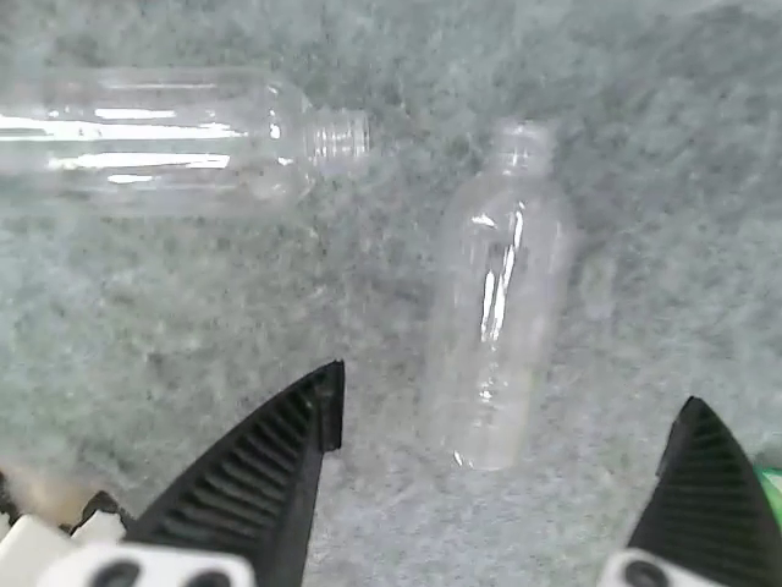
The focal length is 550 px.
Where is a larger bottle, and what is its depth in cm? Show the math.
Position in the image: (508, 226)
Opposite edges: (438, 285), (561, 305)
Apparent size = √((561 − 438)² + (305 − 285)²) = 125 px
Real size ≈ 4.8 cm
Distance = focal length × real size / apparent size = 550 × 4.8 / 125 = 21.1 cm
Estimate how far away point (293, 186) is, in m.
0.193
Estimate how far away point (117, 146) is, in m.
0.189
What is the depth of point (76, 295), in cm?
20.9
